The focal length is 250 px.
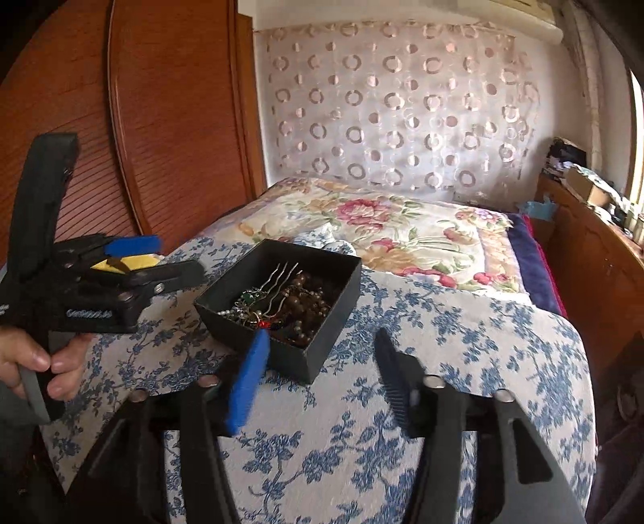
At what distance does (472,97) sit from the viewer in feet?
4.084

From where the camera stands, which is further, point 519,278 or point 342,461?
point 519,278

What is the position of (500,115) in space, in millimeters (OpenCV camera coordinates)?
(1352, -1179, 1209)

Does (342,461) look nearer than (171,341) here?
Yes

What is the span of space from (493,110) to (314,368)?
209.7 centimetres

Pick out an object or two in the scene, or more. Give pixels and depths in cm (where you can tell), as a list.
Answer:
- blue-and-white floral cloth (362,451): 15.4 cm
- silver hair fork (278,277): 29.3 cm
- wooden wardrobe (160,120): 69.6 cm
- black open box (342,277)
- floral quilt (402,229): 100.4 cm

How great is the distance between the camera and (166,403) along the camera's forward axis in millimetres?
63

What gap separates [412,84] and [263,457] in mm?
2126

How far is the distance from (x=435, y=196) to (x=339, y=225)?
1270 mm

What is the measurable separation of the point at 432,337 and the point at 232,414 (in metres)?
0.226

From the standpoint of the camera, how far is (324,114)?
5.876ft

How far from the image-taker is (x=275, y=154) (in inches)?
85.46

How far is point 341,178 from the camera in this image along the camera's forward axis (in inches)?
82.50

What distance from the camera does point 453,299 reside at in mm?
273

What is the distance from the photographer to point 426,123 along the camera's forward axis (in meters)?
1.541

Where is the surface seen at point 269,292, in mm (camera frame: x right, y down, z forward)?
(-60, 23, 285)

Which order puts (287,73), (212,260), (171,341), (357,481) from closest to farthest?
(357,481), (171,341), (212,260), (287,73)

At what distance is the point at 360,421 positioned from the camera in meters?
0.175
